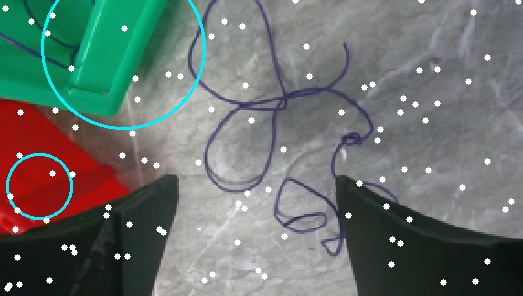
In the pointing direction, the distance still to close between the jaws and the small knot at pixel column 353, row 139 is 3.2cm.
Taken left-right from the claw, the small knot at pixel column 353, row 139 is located 6.1cm to the right.
